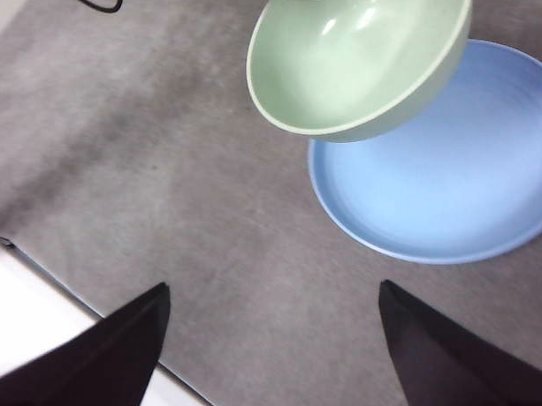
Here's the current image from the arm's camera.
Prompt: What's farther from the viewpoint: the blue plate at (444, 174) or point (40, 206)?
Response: point (40, 206)

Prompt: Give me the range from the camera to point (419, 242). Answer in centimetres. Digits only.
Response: 30.8

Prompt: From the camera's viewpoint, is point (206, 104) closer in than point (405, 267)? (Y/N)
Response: N

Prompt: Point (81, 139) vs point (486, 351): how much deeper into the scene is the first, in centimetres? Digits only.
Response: 42.2

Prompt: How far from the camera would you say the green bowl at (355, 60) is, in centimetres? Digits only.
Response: 28.0

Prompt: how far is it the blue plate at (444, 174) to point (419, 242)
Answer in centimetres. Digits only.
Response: 6.2

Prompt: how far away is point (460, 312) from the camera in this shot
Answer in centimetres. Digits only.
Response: 28.4

